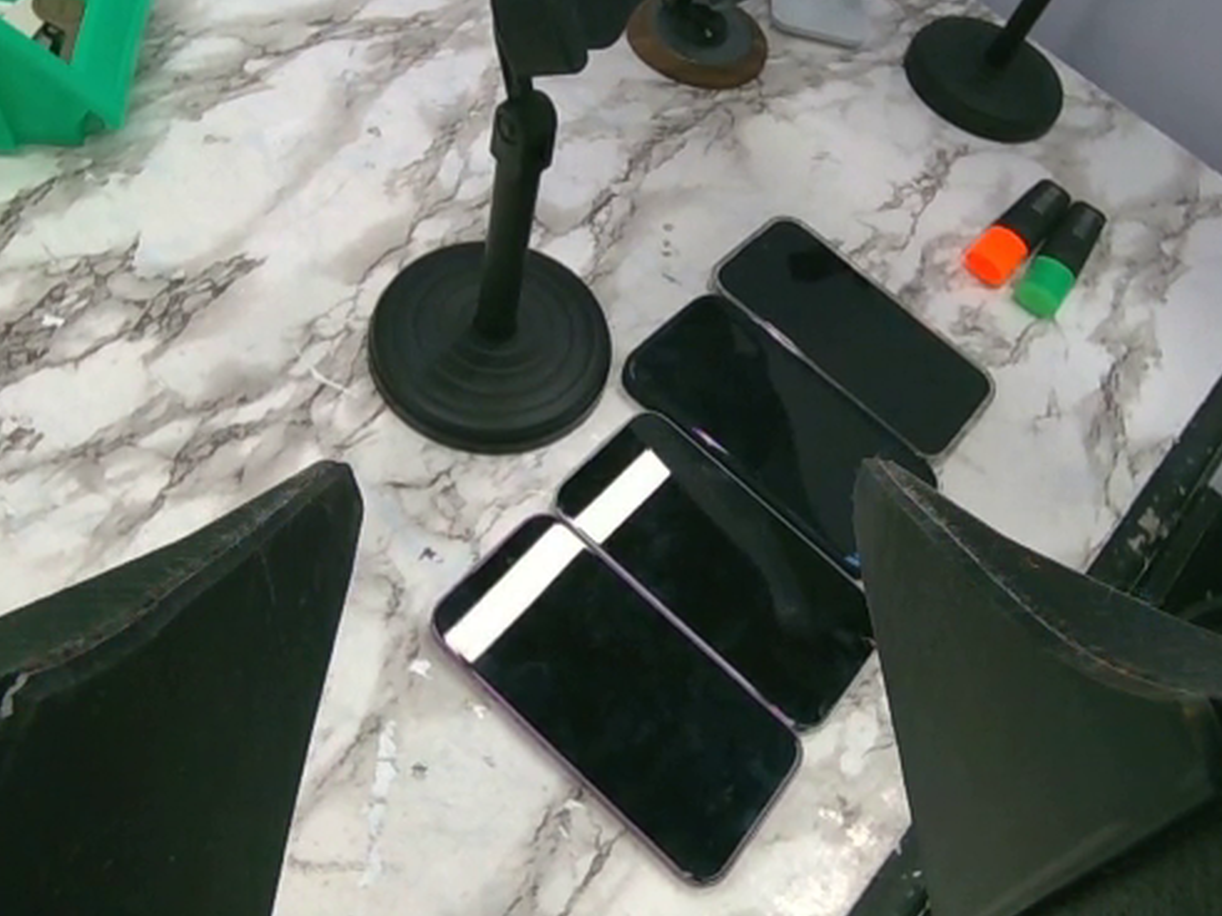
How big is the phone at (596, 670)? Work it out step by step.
Physical size ≈ 14.6 cm
Endpoints: (481, 562), (758, 823)
Size in the image = √((758 − 481)² + (823 − 562)²) = 381 px
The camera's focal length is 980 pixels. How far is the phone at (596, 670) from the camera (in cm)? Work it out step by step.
Depth = focal length × physical size ÷ size in the image = 980 × 14.6 ÷ 381 = 37.6 cm
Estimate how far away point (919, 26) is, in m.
0.697
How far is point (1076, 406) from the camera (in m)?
0.526
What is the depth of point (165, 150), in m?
0.484
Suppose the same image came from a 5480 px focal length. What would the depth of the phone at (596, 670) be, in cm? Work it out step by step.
Depth = focal length × physical size ÷ size in the image = 5480 × 14.6 ÷ 381 = 210.0 cm
